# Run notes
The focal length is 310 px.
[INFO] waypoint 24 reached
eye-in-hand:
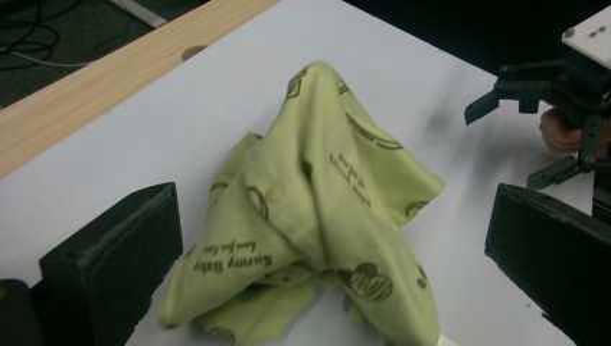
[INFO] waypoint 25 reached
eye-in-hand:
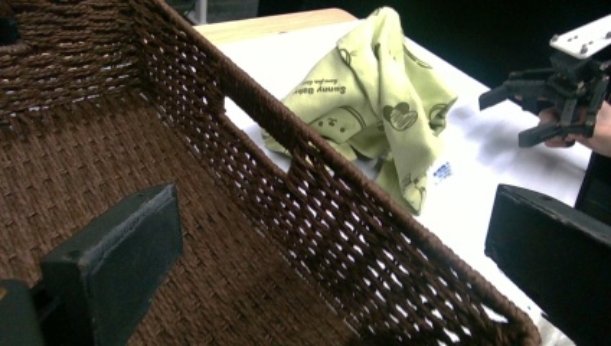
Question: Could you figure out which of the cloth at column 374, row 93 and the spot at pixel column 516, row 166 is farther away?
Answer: spot at pixel column 516, row 166

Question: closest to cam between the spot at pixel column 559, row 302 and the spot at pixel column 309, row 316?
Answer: spot at pixel column 559, row 302

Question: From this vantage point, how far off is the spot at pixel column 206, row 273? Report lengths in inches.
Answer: 9.1

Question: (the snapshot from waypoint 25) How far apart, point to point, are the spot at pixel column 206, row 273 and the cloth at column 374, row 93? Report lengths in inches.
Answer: 8.3

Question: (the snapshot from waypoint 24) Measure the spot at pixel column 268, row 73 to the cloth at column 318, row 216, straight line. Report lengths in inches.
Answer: 10.7

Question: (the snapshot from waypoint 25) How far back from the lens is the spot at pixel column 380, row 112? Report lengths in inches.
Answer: 11.5

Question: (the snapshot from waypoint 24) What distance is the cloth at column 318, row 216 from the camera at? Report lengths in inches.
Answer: 6.9

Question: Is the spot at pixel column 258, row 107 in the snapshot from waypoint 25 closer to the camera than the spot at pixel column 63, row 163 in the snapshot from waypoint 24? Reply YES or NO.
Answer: YES

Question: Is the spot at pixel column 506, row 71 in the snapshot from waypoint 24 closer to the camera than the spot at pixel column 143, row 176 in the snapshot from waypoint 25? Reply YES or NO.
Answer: NO

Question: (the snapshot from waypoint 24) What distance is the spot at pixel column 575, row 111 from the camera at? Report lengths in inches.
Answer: 11.3

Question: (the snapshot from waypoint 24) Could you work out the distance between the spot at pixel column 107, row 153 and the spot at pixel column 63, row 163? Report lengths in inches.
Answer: 1.5

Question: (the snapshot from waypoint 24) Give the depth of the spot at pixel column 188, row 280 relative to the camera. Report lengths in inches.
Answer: 7.4

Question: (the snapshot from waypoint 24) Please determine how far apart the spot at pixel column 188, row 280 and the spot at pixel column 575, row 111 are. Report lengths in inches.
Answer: 14.1

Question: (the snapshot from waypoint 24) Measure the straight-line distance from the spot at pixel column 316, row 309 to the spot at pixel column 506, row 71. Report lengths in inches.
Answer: 12.3

